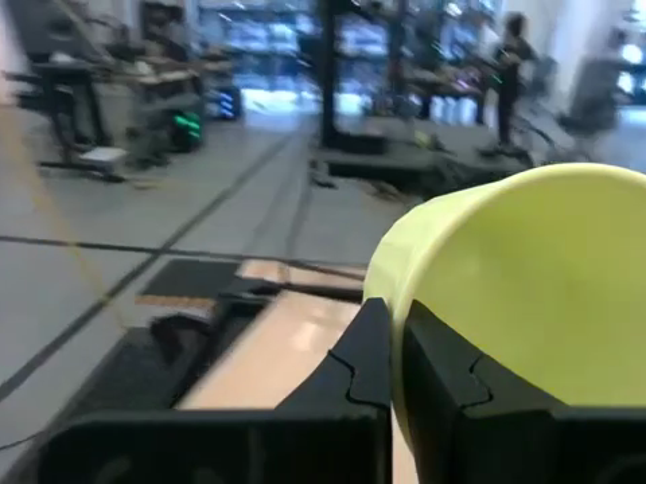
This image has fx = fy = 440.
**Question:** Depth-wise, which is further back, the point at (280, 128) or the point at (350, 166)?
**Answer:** The point at (280, 128)

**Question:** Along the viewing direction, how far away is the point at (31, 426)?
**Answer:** About 1.54 metres

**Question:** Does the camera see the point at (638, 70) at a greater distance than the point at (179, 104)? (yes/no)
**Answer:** No

